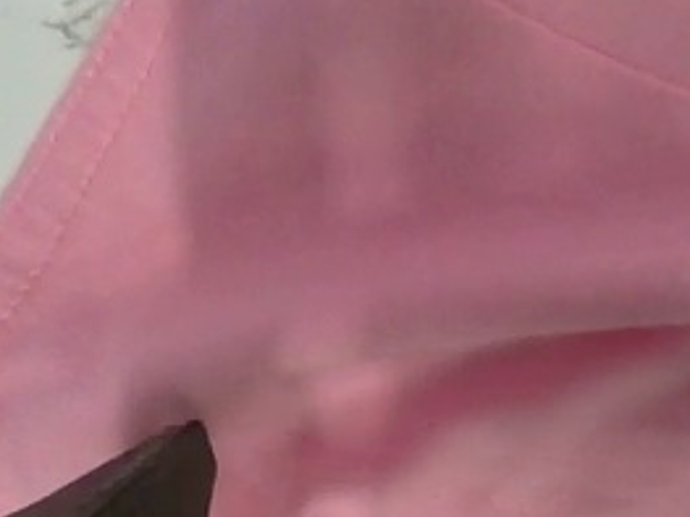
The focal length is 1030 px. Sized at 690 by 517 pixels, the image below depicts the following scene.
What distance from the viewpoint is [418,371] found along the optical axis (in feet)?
0.520

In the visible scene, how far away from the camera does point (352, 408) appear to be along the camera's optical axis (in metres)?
0.162

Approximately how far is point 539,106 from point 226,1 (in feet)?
0.152

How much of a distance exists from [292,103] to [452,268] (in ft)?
0.109

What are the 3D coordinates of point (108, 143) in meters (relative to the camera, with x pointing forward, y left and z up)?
(0.158, 0.034, 0.017)

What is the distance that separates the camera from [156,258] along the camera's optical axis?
0.162m

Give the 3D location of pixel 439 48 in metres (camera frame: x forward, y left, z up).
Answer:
(0.145, -0.014, 0.029)

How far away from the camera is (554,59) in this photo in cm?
14.3

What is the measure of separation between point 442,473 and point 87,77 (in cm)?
8.0

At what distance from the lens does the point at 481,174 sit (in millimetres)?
149

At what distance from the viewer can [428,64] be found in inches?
5.76

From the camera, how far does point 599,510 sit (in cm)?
15.9

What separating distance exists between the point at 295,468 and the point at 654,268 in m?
0.065

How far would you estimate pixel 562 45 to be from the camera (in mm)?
142

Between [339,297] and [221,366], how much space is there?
22 mm

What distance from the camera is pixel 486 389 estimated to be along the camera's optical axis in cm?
15.7

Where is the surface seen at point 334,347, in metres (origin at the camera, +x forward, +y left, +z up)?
(0.160, 0.001, -0.014)

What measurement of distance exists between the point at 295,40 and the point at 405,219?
3.0 cm
